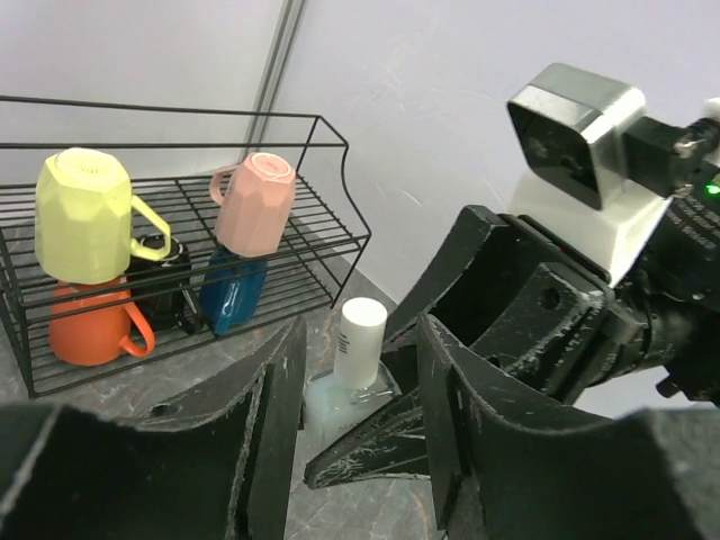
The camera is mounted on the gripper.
If a person described the white cap at pixel (363, 320) as being to the left of the orange mug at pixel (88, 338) here, did they get it right?
A) yes
B) no
=> B
If a pointer landed on the orange mug when it was meant for the white cap at pixel (363, 320), which direction would correct it, right or left?
A) right
B) left
=> A
If depth is the z coordinate along the optical axis, pointing away from the lens, is the depth of the orange mug lower than that of the white-capped bottle at pixel (349, 393)?
A) yes
B) no
=> B
If the white cap at pixel (363, 320) and the orange mug were lined up directly in front of the lens without changing how far each is from it, which would stay fully visible, the orange mug or the white cap at pixel (363, 320)?
A) the orange mug
B) the white cap
=> B
